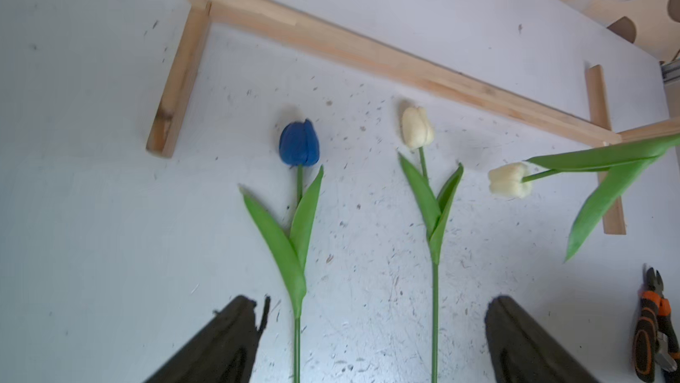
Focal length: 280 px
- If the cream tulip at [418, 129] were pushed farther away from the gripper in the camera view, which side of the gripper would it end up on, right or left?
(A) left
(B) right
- (B)
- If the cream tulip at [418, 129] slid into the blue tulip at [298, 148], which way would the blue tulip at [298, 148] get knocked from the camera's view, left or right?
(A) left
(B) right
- (A)
